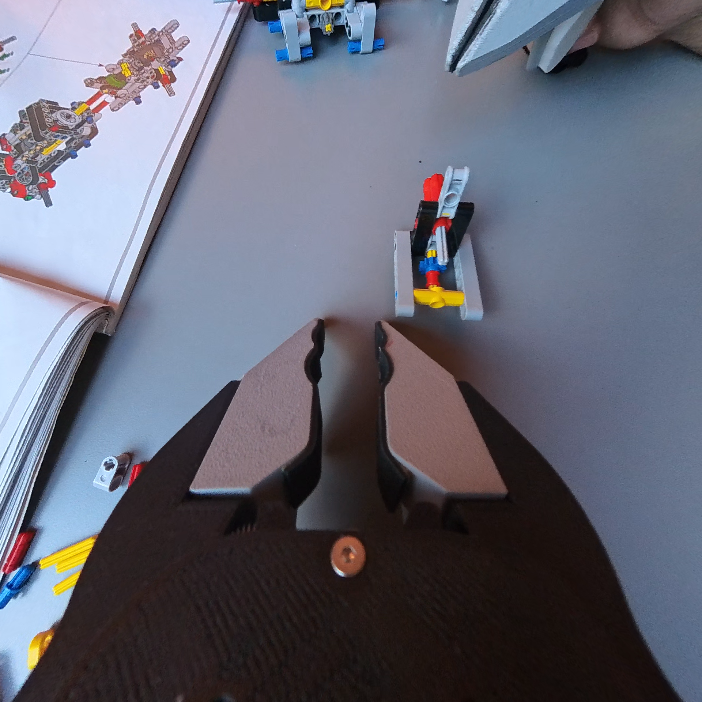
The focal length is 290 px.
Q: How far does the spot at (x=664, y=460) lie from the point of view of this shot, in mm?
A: The camera is 140mm from the spot at (x=664, y=460).
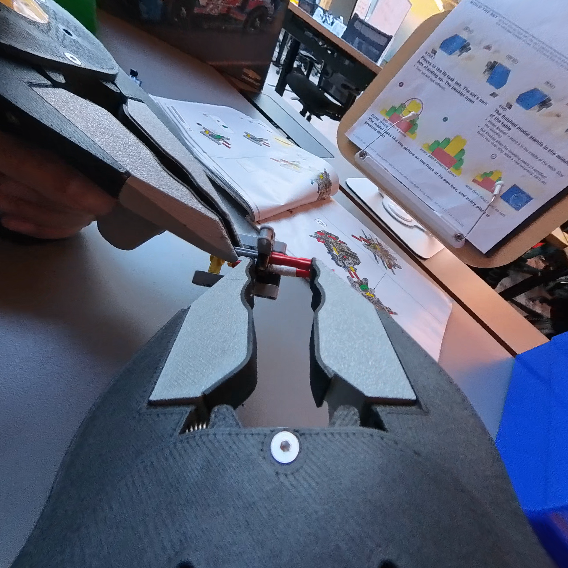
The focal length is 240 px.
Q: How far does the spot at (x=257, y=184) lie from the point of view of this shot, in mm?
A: The camera is 308mm from the spot at (x=257, y=184).
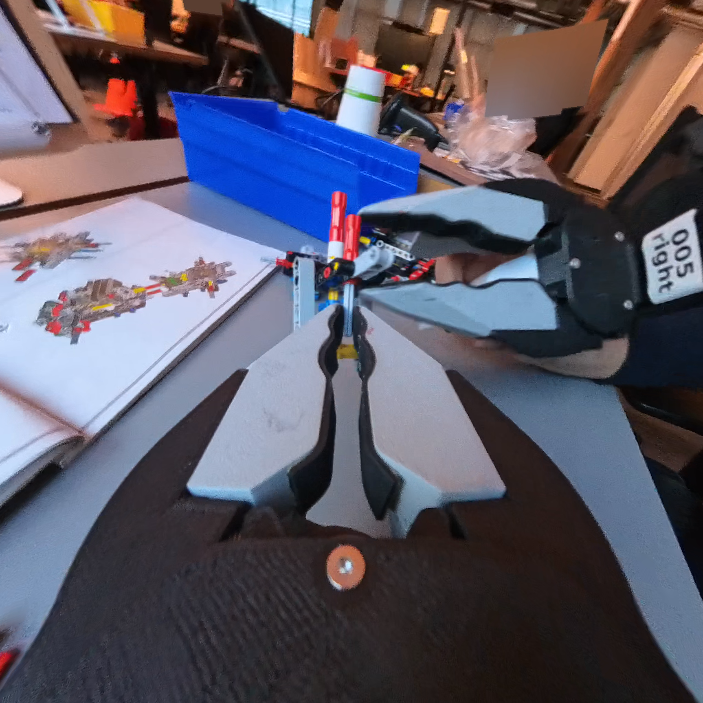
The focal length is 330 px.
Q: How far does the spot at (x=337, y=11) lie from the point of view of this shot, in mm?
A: The camera is 2674mm from the spot at (x=337, y=11).
